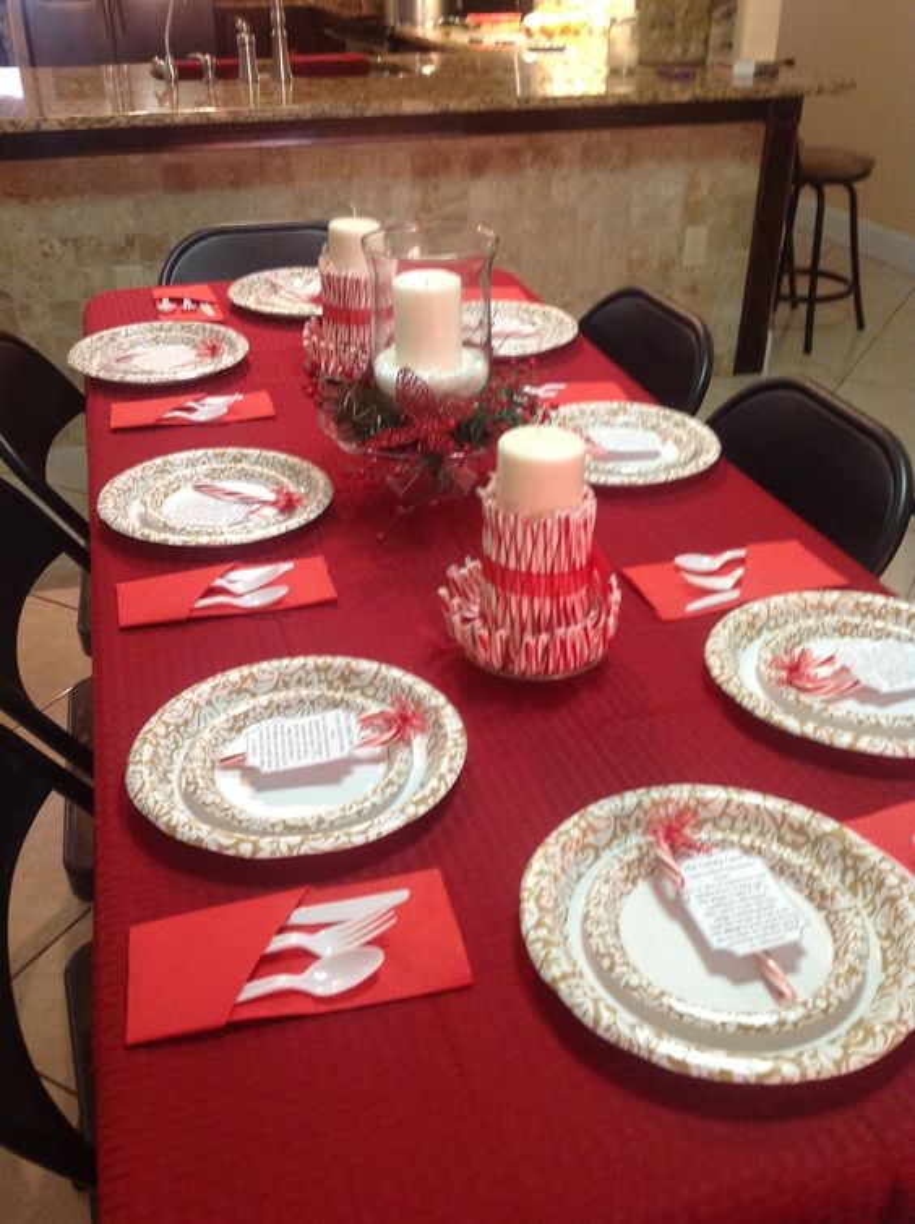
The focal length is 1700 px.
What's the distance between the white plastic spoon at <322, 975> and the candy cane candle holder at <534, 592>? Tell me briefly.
That's roughly 0.40 meters.
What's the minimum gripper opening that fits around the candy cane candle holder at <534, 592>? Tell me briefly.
Around 0.15 meters, I'd say.
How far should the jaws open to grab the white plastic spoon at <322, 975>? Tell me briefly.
Best guess: 0.03 meters.
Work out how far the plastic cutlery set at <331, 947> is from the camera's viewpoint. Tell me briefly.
Around 1.21 meters.
